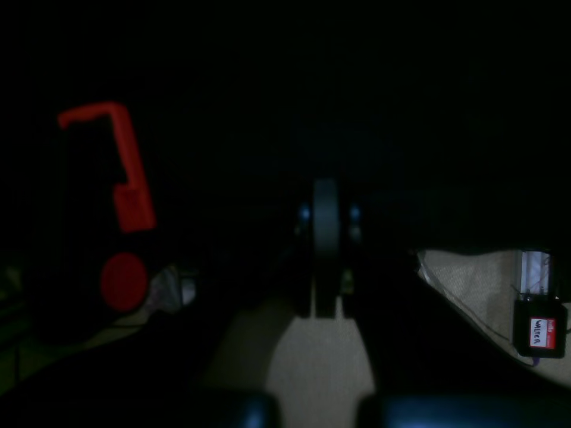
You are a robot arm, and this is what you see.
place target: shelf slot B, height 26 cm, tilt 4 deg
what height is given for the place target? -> The place target height is 26 cm.
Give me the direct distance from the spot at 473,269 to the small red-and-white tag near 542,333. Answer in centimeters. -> That's roughly 20.2 centimeters.
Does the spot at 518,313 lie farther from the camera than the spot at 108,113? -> yes
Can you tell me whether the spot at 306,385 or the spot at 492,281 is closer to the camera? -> The spot at 492,281 sits closer.
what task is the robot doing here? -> Not clear from this frame; the gripper is over a dimly lit surface with a few objects around, and I can't see it clearly holding anything.
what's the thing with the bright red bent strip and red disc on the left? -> I can't say for sure, but it looks like a dark tool or device with a red angled edge and a round red part below it.
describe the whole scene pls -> Very dark view, with most of the upper part black and the gripper in shadow at the bottom centre. A dark object with red parts is on the left, and a small black box-like item with a red-and-white label is at the right edge. Parts of a dull greyish surface show along the bottom, with a thin wire or cord near the labelled item.
